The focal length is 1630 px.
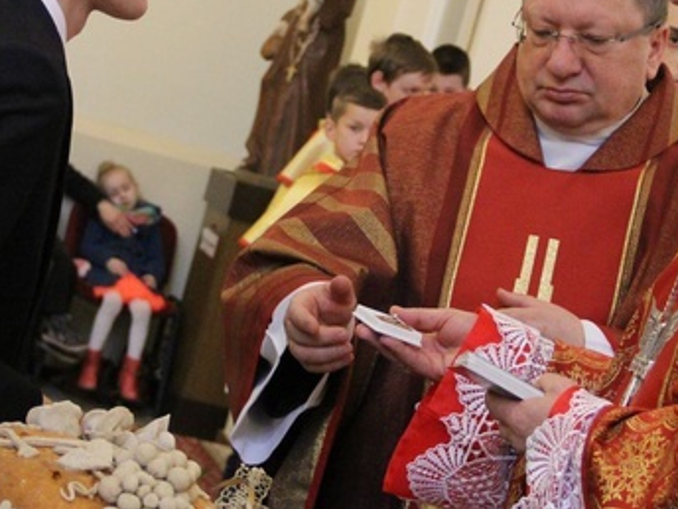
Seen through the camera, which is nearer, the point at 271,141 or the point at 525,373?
the point at 525,373

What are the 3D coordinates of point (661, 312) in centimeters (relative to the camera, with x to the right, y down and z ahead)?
(49, 9, 246)

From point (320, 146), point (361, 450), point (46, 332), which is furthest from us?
point (46, 332)

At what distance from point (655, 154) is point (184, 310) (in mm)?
6766

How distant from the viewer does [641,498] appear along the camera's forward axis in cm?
202

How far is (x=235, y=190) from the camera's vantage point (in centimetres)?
965

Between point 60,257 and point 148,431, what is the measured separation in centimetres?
777

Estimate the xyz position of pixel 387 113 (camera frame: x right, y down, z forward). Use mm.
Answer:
(105, -308, 3549)

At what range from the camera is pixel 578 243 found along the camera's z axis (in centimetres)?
336

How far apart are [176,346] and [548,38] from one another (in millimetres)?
6911

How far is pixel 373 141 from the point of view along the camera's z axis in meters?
3.52

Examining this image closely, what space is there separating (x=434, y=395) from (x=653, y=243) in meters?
0.87

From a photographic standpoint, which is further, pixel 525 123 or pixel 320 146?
pixel 320 146

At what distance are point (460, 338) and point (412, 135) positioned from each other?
2.53 ft

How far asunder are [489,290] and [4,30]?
1.26 metres

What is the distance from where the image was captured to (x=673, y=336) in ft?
7.67

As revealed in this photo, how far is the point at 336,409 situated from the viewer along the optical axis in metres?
3.22

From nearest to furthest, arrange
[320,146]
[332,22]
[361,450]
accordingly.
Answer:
[361,450]
[320,146]
[332,22]

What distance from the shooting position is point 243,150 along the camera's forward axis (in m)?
12.9

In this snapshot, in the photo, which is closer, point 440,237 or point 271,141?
point 440,237

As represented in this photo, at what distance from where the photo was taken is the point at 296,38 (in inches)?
449

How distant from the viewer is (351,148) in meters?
7.28

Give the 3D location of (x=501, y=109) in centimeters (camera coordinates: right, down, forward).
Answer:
(35, -31, 348)
